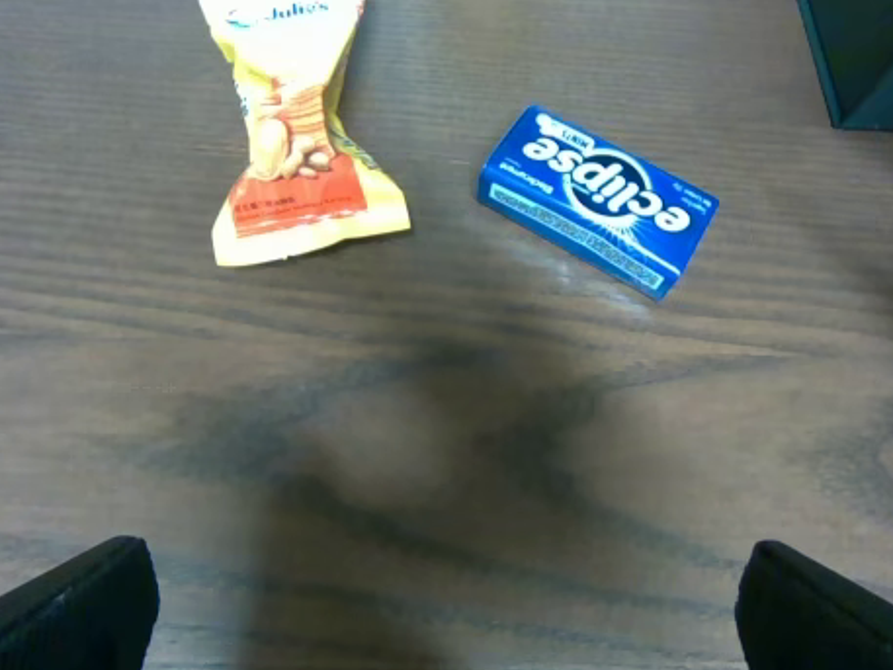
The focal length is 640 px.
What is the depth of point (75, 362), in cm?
20.8
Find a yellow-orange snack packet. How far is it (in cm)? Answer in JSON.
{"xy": [313, 194], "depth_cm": 21.0}
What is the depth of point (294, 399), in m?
0.207
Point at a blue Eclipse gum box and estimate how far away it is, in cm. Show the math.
Location: (575, 188)
Opposite edges: (499, 146), (693, 252)
Size in pixels = √((693 - 499)² + (252 - 146)²) = 221 px
Physical size ≈ 7.5 cm
Depth = focal length · physical size / size in pixels = 640 · 7.5 / 221 = 21.7 cm
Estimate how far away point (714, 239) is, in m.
0.237
